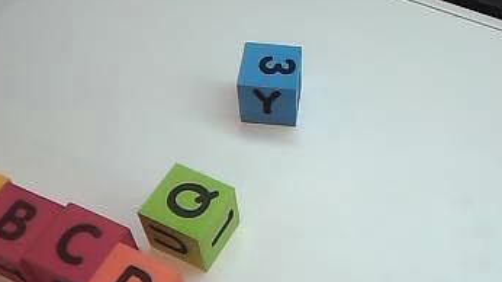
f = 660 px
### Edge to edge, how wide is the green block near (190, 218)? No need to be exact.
Approximately 3 inches

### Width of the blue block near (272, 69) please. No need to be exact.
Approximately 2 inches

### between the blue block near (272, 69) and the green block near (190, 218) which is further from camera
The blue block

